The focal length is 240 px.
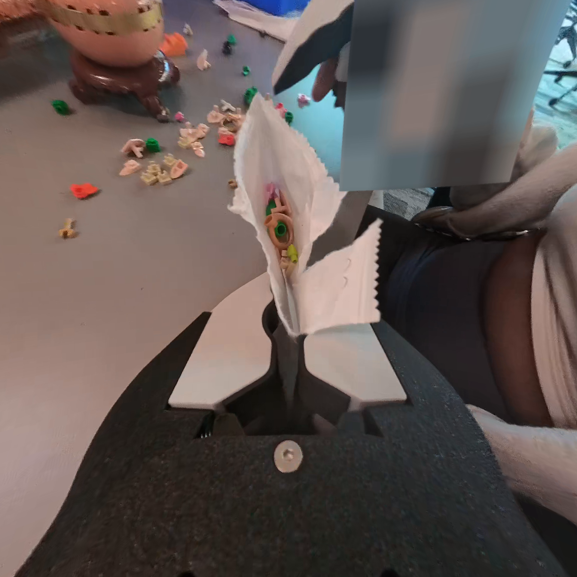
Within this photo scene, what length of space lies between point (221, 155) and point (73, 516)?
0.763 ft

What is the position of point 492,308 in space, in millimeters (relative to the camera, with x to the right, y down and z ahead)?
(177, 18, 211)

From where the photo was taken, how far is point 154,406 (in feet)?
0.208

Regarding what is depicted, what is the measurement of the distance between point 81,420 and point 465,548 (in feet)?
0.495

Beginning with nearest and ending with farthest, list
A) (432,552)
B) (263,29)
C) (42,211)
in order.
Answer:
(432,552)
(42,211)
(263,29)

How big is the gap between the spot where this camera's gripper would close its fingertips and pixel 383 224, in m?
0.275

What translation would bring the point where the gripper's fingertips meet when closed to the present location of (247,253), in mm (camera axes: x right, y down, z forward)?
(-30, -16, 29)

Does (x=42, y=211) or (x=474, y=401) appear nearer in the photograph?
(x=42, y=211)

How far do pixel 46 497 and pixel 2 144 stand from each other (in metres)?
0.237

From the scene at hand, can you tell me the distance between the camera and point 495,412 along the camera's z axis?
197mm

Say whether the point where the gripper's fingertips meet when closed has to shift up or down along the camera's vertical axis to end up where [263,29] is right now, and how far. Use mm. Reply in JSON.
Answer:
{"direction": "up", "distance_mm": 345}

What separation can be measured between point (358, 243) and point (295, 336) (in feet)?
0.131

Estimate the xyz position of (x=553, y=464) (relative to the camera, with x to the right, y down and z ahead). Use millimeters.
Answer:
(148, 99, 135)

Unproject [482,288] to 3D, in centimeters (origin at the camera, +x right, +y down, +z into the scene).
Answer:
(18.3, 0.0, 22.8)

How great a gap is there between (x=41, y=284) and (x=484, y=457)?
20.9 cm

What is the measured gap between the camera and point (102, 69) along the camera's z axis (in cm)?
19.8

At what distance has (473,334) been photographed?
0.714 feet

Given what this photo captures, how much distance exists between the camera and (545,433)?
5.67 inches

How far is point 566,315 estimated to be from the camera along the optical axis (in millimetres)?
163

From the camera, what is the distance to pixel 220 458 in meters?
0.050

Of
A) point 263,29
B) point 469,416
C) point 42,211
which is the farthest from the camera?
point 263,29

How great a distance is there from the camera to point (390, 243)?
350 mm

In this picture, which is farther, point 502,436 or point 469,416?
point 502,436

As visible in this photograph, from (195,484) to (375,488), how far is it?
3.4cm

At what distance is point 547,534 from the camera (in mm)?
150

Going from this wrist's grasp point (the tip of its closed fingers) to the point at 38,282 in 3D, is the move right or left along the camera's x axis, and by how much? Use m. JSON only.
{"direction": "left", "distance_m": 0.146}

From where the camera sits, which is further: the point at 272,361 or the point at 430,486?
the point at 272,361
